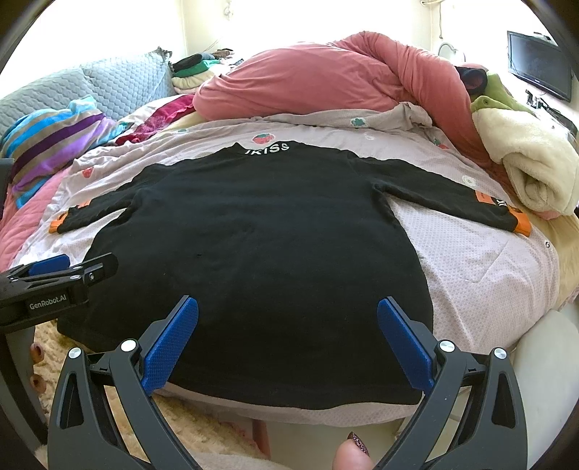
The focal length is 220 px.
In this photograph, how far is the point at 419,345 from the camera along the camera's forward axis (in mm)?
67

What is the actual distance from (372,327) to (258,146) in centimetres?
46.9

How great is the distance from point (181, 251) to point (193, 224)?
51mm

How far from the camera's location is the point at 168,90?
1404mm

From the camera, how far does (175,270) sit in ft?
0.69

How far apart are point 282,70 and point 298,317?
65.6 cm

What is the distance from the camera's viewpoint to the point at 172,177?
389mm

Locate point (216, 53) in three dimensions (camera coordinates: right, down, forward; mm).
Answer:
(-736, -1907, 1626)

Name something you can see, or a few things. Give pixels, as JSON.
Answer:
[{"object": "pale pink strawberry-print cover", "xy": [481, 260]}, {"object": "cream blanket", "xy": [532, 162]}]

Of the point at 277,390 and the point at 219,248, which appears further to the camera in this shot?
the point at 219,248

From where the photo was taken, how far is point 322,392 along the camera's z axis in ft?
0.48

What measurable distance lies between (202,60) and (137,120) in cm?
117.8

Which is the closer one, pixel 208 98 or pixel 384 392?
pixel 384 392

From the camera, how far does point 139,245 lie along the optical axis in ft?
0.78

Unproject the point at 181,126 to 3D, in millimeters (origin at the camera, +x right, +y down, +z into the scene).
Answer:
(-433, -451, 748)

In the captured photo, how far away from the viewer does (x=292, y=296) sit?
192mm

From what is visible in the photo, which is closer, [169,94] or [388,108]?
[388,108]

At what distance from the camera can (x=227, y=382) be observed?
0.516 feet
